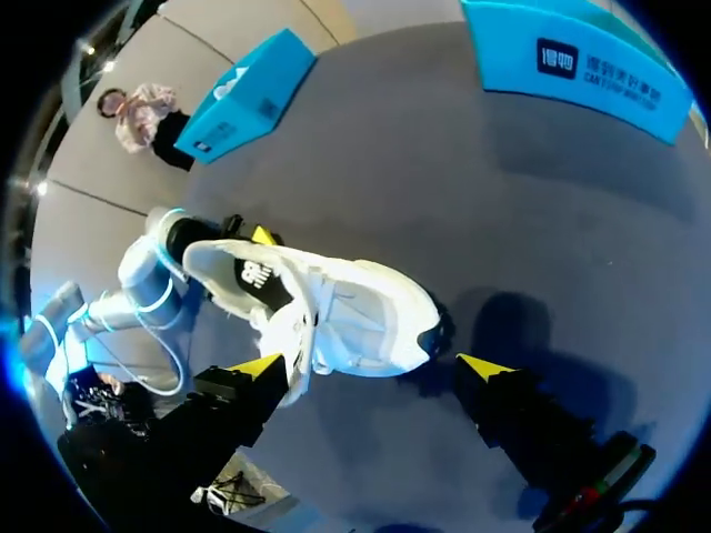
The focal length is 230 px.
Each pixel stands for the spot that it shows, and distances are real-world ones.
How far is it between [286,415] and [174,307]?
1.082 ft

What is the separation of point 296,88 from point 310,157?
292mm

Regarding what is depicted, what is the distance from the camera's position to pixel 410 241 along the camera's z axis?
23.1cm

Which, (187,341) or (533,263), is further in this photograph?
(187,341)

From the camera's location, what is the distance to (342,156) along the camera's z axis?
0.293m

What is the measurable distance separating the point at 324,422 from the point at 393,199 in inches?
10.66

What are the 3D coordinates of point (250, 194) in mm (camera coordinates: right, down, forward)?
(-224, -145, 376)

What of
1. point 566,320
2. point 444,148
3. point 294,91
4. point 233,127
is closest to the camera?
point 566,320

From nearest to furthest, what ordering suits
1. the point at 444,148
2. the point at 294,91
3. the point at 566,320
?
the point at 566,320
the point at 444,148
the point at 294,91

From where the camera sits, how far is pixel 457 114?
0.231m

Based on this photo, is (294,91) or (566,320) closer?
(566,320)

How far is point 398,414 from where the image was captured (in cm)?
20.2

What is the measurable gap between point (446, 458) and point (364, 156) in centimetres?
36.4

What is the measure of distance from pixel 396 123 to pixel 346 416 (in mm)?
368

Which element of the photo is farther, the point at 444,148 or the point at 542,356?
the point at 444,148

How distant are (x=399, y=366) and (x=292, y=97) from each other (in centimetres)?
57.6

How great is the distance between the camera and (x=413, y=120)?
256mm

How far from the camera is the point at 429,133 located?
243 millimetres

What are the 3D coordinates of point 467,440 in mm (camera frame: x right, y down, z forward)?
(92, 161, 168)

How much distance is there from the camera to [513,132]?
0.198 m

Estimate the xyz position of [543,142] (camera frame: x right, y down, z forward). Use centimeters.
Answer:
(19.6, -14.8, 18.0)

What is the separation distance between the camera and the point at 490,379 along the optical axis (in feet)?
0.259

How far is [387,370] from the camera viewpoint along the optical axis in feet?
0.539
